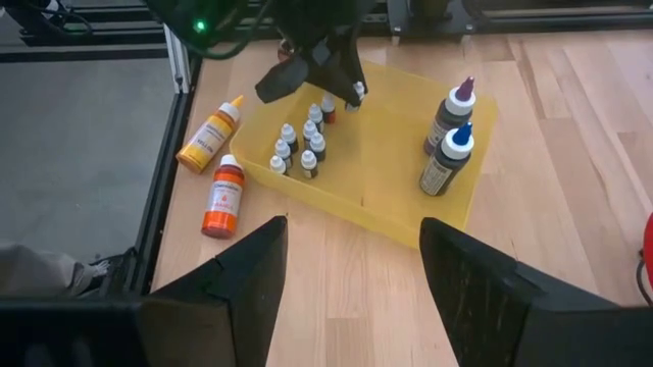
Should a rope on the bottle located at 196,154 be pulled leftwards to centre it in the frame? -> No
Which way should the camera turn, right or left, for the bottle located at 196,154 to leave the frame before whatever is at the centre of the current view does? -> Right
